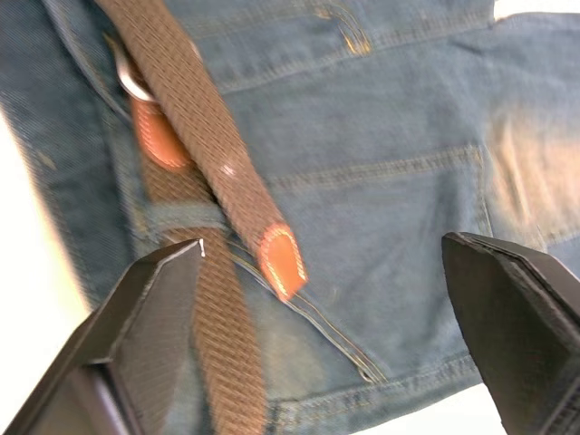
Check: pixel column 373, row 316 nearer than 0.18 m to camera? (Y/N) N
Where in the image can you see a buckle? column 131, row 83
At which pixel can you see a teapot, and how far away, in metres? can't see any teapot
How far away does pixel column 554, row 41 sit from the point where this was shot? Give it in metres. Leave out the unit. 0.322
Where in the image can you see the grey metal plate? no grey metal plate in view
